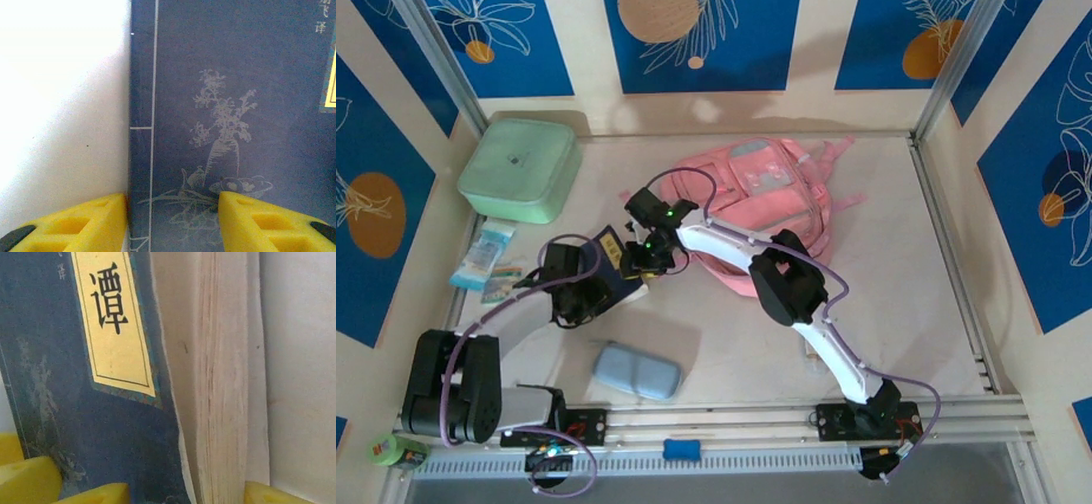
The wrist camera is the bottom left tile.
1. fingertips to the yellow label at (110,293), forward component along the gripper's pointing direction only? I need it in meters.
0.017m in the pointing direction.
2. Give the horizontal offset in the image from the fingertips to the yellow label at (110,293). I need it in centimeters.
Estimate: 1.9cm left.
